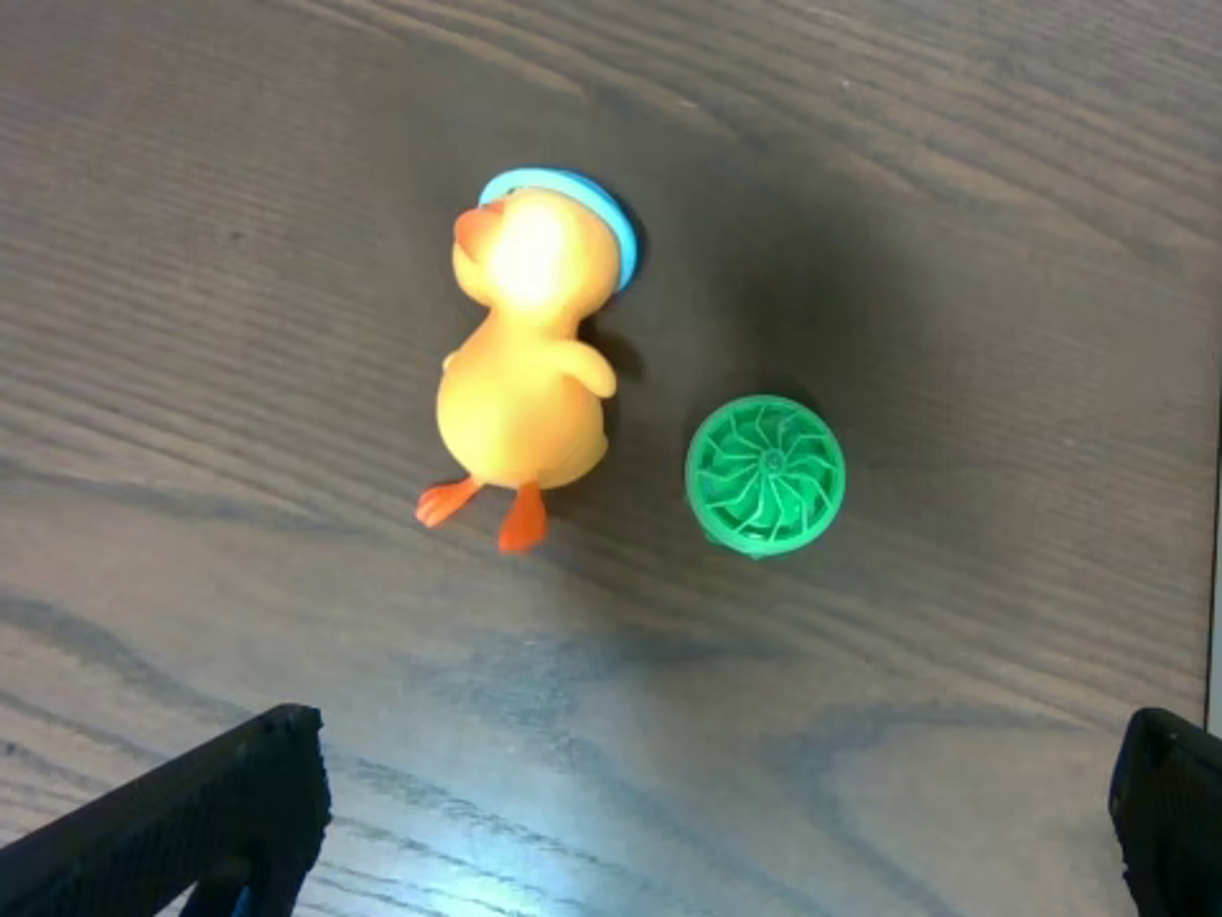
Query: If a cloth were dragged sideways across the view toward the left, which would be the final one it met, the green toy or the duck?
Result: the duck
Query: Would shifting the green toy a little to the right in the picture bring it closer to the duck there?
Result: no
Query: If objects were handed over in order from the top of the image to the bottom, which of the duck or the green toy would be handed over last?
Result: the green toy
